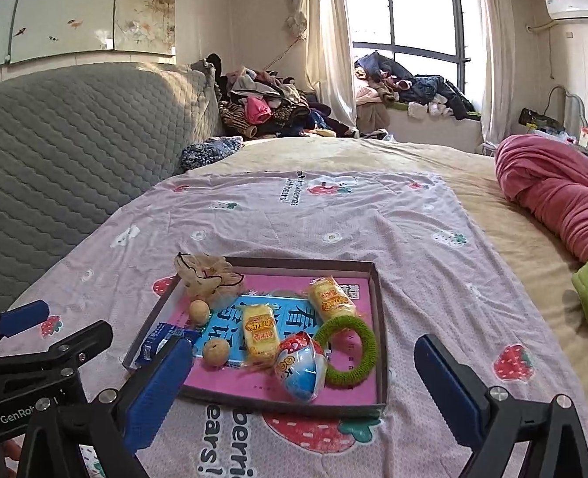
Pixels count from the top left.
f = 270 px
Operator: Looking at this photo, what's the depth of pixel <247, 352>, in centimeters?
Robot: 30.1 cm
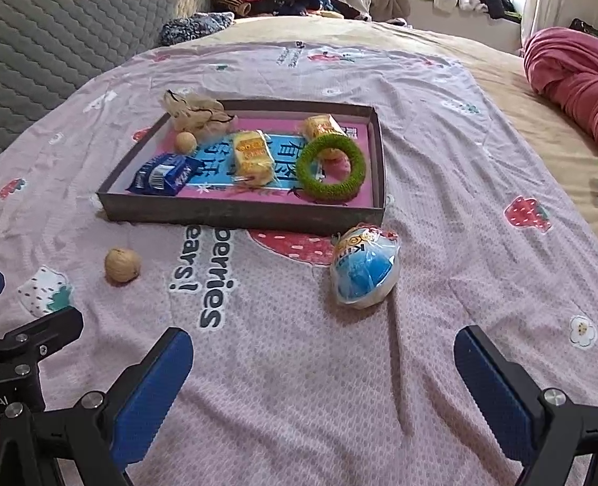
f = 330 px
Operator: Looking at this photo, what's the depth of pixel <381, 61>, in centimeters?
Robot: 67.2 cm
